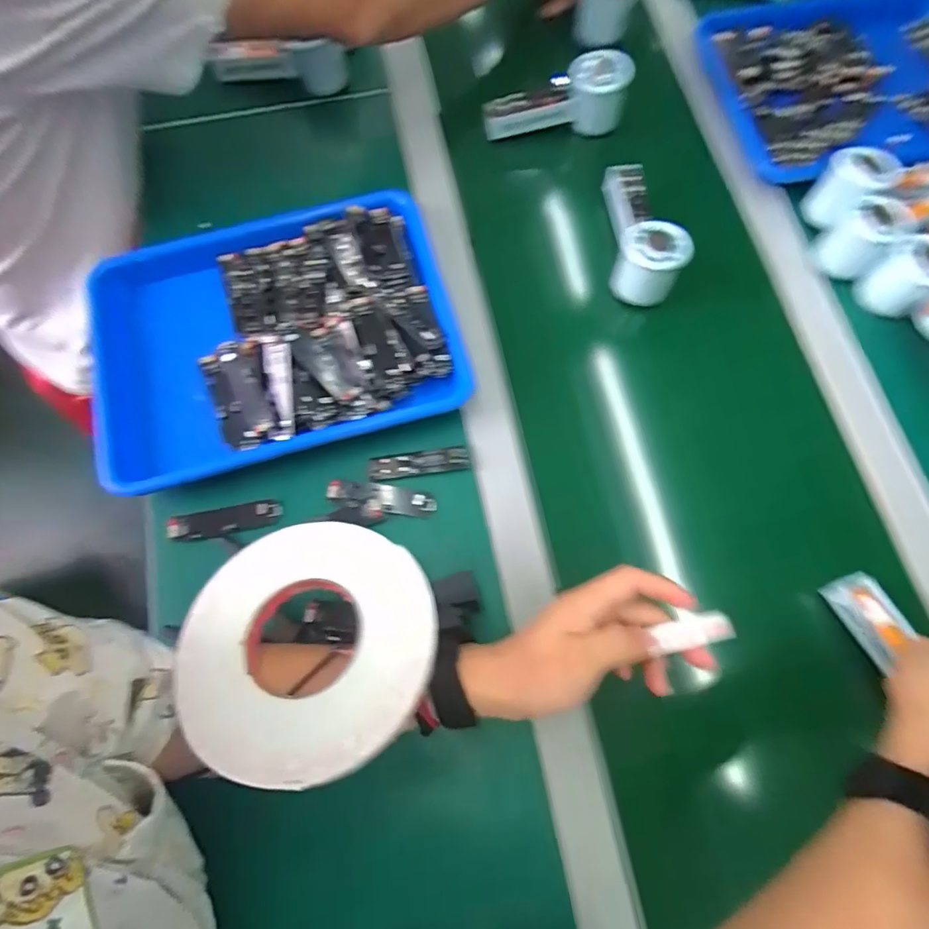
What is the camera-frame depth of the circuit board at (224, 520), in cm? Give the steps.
Edges: (166, 534), (282, 512)
Actual size parallel to the image plane ≈ 10.5 cm
Size in pixels = sqrt((282 - 166)^2 + (534 - 512)^2) = 118 px
Focal length ≈ 530 px
Distance from the camera = focal length * actual size / size in pixels = 530 * 10.5 / 118 = 47.2 cm
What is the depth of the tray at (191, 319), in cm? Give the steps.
Edges: (93, 395), (450, 299)
Actual size parallel to the image plane ≈ 35.4 cm
Size in pixels = sqrt((450 - 93)^2 + (395 - 299)^2) = 370 px
Distance from the camera = focal length * actual size / size in pixels = 530 * 35.4 / 370 = 50.7 cm
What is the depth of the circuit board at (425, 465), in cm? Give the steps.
Edges: (367, 471), (470, 456)
Actual size parallel to the image plane ≈ 9.5 cm
Size in pixels = sqrt((470 - 367)^2 + (471 - 456)^2) = 104 px
Distance from the camera = focal length * actual size / size in pixels = 530 * 9.5 / 104 = 48.4 cm
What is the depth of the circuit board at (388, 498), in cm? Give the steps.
Edges: (326, 490), (437, 508)
Actual size parallel to the image plane ≈ 10.0 cm
Size in pixels = sqrt((437 - 326)^2 + (508 - 490)^2) = 112 px
Distance from the camera = focal length * actual size / size in pixels = 530 * 10.0 / 112 = 47.3 cm
